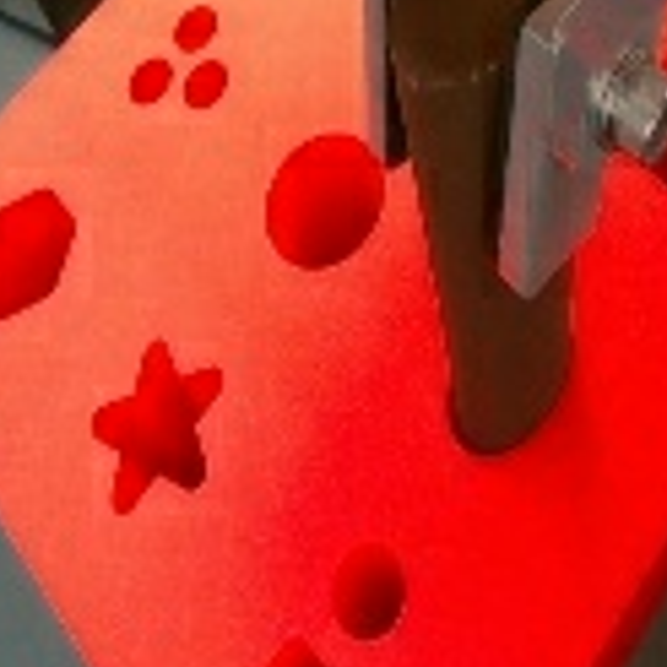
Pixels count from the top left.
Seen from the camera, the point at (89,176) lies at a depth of ten inches.
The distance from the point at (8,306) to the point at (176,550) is three inches.
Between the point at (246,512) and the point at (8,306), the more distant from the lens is the point at (8,306).
